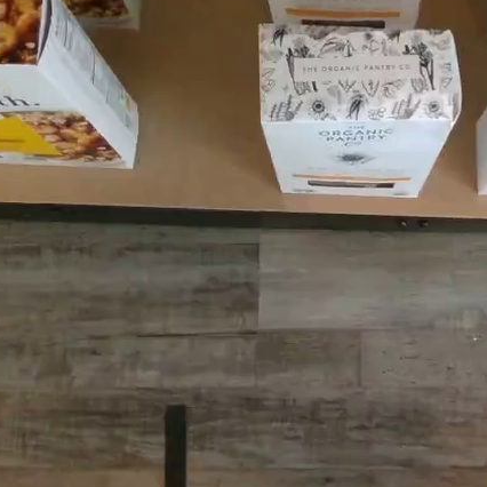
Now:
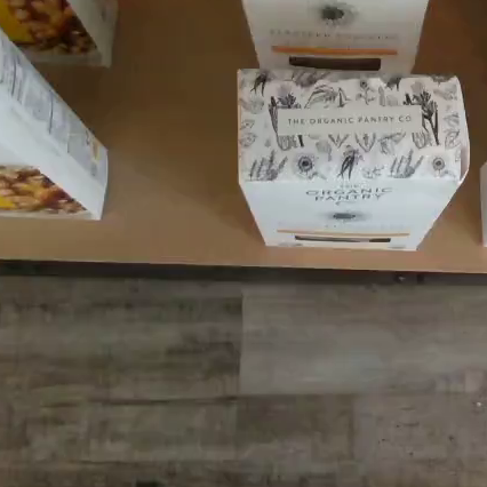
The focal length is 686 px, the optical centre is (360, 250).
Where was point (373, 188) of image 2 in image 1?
[377, 129]
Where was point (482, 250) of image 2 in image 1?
[478, 198]
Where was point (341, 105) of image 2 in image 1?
[349, 55]
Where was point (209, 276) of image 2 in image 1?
[230, 223]
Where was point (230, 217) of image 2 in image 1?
[249, 167]
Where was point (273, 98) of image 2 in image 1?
[290, 49]
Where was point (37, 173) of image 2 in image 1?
[82, 119]
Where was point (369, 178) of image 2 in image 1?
[374, 119]
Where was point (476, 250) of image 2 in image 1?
[472, 197]
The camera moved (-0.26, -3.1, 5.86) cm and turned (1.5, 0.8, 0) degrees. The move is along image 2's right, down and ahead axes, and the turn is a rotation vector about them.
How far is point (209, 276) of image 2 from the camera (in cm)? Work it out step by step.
Match in image 1: (230, 223)
Lens distortion: small
Without the rotation = (230, 223) rotated by (-1.5, -0.8, 0) degrees = (220, 241)
Disparity in y = 241 - 276 = -35 px
Pixels from centre = 241 - 250 = -9 px
Depth = (focal length * move down - pixels from centre * move ahead) / disparity = (686 * (-3.1) - (-9) * 5.86) / (-35) = (-2126.6 - (-52.74)) / (-35) = -2073.86 / (-35) = 59.3 cm
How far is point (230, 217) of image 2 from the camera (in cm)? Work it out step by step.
Match in image 1: (249, 167)
Lens distortion: small
Without the rotation = (249, 167) rotated by (-1.5, -0.8, 0) degrees = (239, 185)
Disparity in y = 185 - 217 = -32 px
Pixels from centre = 185 - 250 = -65 px
Depth = (focal length * move down - pixels from centre * move ahead) / disparity = (686 * (-3.1) - (-65) * 5.86) / (-32) = (-2126.6 - (-380.9)) / (-32) = -1745.7 / (-32) = 54.6 cm
